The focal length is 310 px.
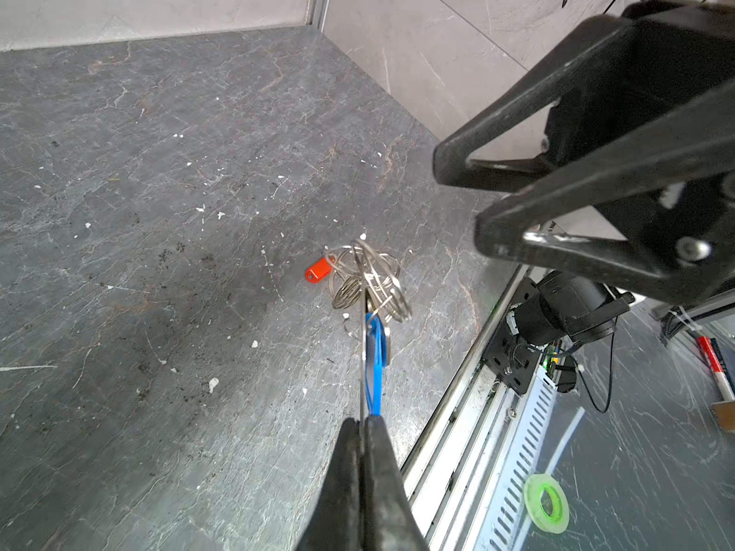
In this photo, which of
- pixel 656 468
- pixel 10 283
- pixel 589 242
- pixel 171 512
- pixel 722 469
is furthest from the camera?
pixel 722 469

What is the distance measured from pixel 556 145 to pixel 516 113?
0.04 meters

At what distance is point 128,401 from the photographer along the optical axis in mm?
276

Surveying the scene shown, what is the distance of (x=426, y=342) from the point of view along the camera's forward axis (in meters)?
0.42

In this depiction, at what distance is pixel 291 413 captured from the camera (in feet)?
1.05

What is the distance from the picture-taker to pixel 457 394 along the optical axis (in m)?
0.40

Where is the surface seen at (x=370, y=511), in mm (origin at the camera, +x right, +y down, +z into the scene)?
(1, 46, 67)

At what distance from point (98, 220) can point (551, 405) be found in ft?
2.00

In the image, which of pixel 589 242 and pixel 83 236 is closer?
pixel 589 242

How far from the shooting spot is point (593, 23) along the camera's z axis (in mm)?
109

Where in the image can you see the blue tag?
[375, 363]

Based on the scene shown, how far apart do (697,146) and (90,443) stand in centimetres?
38.8

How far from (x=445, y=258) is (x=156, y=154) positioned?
443mm

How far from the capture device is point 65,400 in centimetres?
26.1

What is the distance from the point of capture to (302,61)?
25.23 inches

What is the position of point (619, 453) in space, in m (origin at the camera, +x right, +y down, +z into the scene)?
(0.349, 0.230, 0.443)

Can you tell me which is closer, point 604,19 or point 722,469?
point 604,19

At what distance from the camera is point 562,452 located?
1.348 ft
